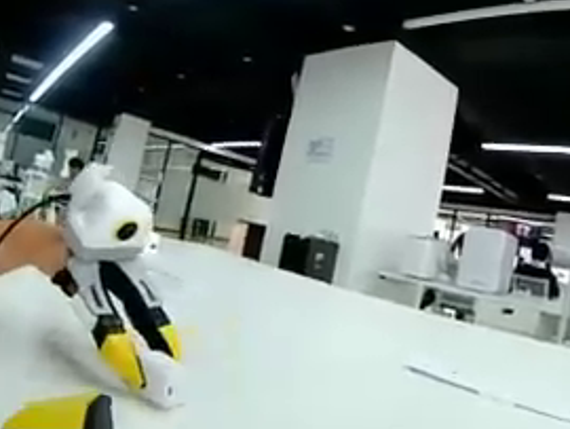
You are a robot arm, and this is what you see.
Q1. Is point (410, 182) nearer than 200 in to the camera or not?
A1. yes

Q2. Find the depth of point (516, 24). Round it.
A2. 281 cm

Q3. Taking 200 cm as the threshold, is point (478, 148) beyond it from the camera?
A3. yes

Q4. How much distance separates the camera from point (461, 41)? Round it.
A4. 329 cm

